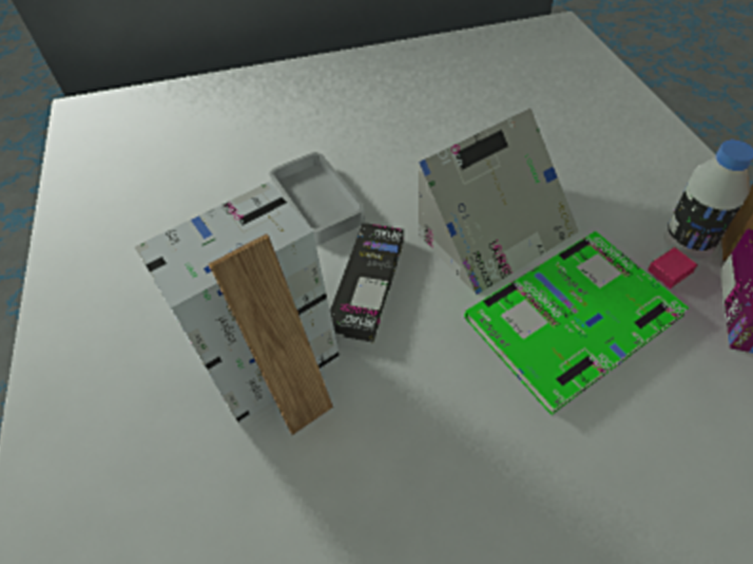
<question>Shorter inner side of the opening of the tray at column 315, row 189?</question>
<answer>about 6.1 cm</answer>
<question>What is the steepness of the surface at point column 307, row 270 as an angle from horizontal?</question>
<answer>about 90 deg</answer>
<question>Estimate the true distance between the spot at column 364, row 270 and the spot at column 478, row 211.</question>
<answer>about 13.2 cm</answer>
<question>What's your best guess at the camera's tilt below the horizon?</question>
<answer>about 53 deg</answer>
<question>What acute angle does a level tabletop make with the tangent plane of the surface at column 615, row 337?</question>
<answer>about 0 deg</answer>
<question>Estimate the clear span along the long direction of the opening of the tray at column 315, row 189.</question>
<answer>about 11.2 cm</answer>
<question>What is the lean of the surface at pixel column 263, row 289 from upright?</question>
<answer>about 10 deg</answer>
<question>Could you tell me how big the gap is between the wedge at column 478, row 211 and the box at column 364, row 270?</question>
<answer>about 1.8 cm</answer>
